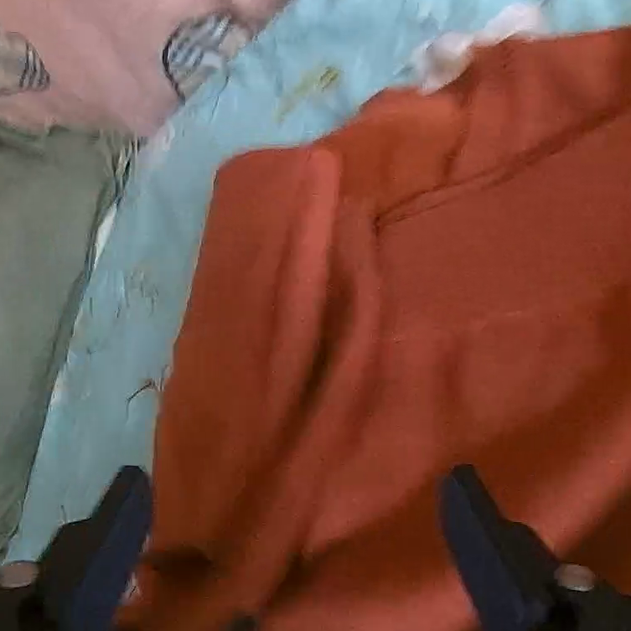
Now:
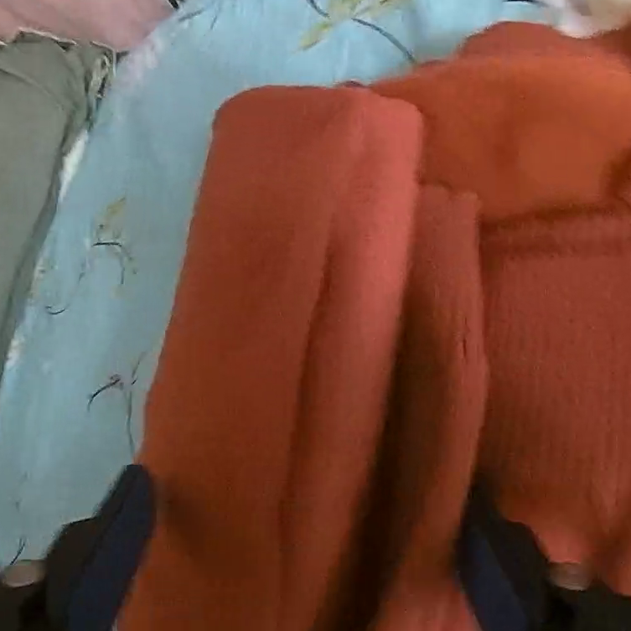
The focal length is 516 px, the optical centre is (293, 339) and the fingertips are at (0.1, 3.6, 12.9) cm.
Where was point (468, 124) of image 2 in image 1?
[364, 156]
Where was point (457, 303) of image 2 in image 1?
[361, 263]
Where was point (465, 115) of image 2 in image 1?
[362, 151]
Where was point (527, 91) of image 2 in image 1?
[396, 130]
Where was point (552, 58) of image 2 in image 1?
[410, 107]
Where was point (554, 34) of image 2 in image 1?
[415, 92]
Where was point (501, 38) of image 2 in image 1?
[382, 99]
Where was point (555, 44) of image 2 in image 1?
[412, 98]
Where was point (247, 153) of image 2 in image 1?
[236, 201]
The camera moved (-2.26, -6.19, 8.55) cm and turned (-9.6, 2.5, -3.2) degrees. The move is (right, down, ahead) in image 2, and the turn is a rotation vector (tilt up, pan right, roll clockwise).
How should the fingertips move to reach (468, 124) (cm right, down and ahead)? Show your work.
In image 1: (364, 156)
Lens distortion: too large to triangulate
Estimated depth: about 13.1 cm
Right of the camera: about 5.0 cm
Down from the camera: about -6.1 cm
From the fingertips = (right, down, depth) - fingertips = (5.0, -6.1, 13.1) - (0.1, 3.6, 12.9) = (4.9, -9.7, 0.2) cm
Would the fingertips close on that exact spot? no
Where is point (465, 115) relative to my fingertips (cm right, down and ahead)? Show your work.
In image 1: (362, 151)
Lens distortion: too large to triangulate
Estimated depth: about 13.1 cm
Right of the camera: about 4.9 cm
Down from the camera: about -6.4 cm
From the fingertips = (right, down, depth) - fingertips = (4.9, -6.4, 13.1) - (0.1, 3.6, 12.9) = (4.8, -10.0, 0.2) cm
Would the fingertips close on that exact spot? no
